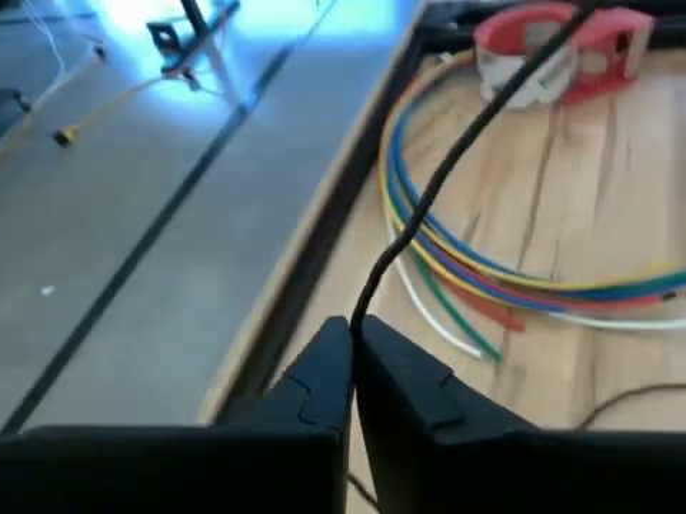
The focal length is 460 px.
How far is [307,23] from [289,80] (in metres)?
0.537

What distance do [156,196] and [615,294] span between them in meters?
1.821

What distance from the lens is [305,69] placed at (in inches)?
87.39

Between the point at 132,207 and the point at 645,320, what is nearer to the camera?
the point at 645,320

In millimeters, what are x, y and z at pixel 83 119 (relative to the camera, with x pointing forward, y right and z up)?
(2377, -1405, 748)

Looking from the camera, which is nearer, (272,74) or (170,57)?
(272,74)

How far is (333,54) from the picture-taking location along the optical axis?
2249 mm

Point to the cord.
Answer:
[440, 170]

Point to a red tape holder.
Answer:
(556, 52)

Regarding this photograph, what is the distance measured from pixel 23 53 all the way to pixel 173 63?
153.9 cm

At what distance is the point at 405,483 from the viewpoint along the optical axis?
68 mm

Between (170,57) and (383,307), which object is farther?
(170,57)

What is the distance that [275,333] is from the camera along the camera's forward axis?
341 millimetres

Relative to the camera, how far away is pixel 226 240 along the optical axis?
5.291ft

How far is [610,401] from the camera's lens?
28.3cm

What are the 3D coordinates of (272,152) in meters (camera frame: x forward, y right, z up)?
(1.879, -0.294, 0.430)

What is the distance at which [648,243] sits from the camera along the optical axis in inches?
13.43

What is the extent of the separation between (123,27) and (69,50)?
0.405 meters

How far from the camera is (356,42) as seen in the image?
2.279m
